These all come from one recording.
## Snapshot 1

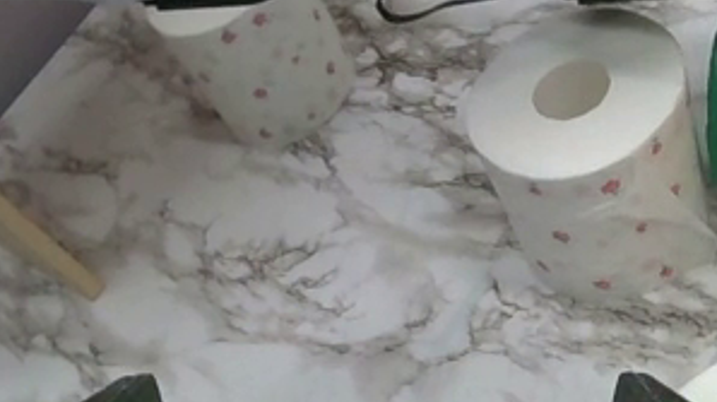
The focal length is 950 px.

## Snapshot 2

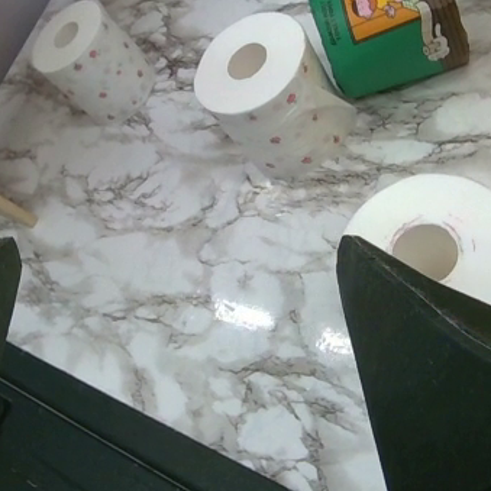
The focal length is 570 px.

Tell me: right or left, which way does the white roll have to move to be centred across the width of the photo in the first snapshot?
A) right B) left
B
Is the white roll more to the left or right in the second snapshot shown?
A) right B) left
B
